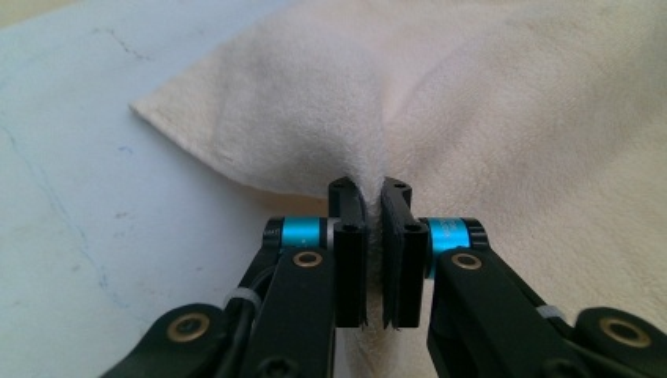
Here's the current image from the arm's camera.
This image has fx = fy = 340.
Operator: How far is point column 192, row 82 to point column 625, row 214? I need it in cm. No need to be exact.
Robot: The distance is about 23 cm.
Operator: Check whether point column 192, row 82 lies at a greater depth than point column 99, row 268.
Robot: yes
Operator: I wonder if point column 625, row 214 is further away from the camera than point column 351, row 150.
Robot: yes
Operator: Which is further into the scene, point column 606, row 268 or point column 180, row 81?
Robot: Farther: point column 180, row 81
Operator: What depth does the camera see point column 568, row 303 at? I need it in cm. No need to be exact.
Robot: 15 cm.
